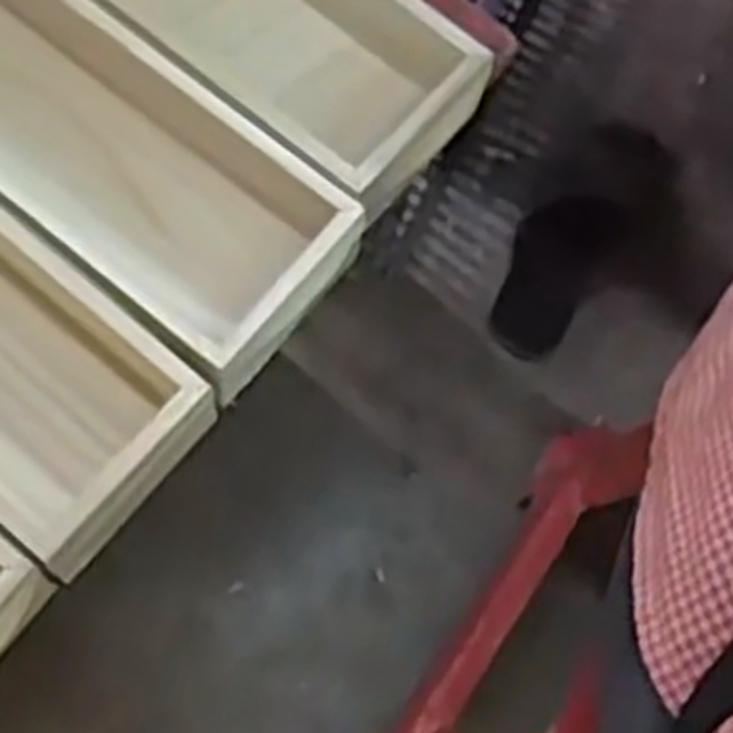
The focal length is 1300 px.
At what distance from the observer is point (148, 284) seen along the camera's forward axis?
2.034 ft

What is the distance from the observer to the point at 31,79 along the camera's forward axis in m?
0.661

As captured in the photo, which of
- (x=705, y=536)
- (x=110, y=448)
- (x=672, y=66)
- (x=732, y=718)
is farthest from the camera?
(x=672, y=66)

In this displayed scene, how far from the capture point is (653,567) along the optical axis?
1.329 feet

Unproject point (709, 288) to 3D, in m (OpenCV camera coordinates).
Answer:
(0.285, -0.066, 1.104)

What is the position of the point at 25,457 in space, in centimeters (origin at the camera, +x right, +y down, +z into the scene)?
(-15.7, 4.2, 59.6)

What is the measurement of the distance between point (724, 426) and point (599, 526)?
558 mm

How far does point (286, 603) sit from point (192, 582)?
77 millimetres

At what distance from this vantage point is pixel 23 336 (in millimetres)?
613

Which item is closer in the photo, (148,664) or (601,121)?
(148,664)

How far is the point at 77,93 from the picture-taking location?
0.657 meters

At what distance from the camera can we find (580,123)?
115.2 centimetres

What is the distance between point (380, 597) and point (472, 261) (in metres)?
0.302

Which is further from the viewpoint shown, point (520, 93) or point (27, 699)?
point (520, 93)

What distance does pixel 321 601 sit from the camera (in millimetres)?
1045

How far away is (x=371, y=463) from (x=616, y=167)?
33.8cm

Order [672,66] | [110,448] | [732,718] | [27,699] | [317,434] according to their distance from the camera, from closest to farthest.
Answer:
[732,718], [110,448], [27,699], [317,434], [672,66]

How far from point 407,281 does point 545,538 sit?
0.310 m

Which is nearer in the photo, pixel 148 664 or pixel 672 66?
pixel 148 664

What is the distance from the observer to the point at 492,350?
1112 mm

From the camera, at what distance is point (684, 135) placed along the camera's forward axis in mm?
1158

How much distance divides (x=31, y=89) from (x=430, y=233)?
0.521m

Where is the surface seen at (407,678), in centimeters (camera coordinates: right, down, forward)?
(3.0, 23.6, 100.8)
